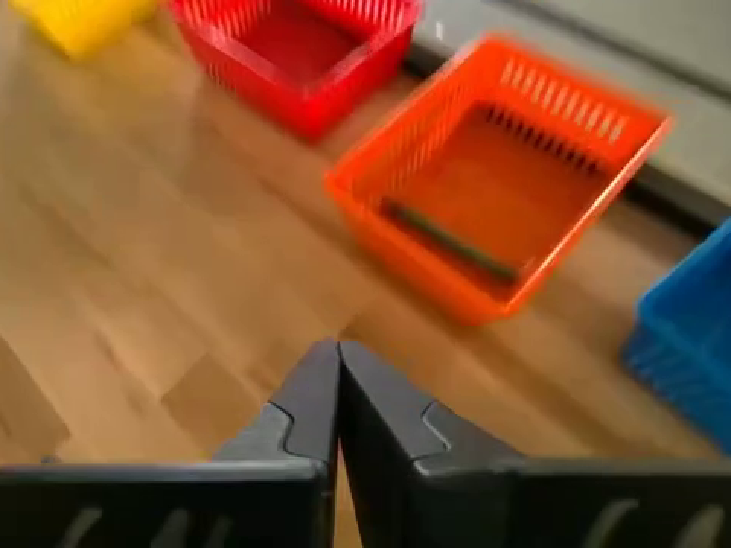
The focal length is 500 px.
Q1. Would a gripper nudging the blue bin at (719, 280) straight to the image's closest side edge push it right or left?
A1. right

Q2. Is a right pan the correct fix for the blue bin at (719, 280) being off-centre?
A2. yes

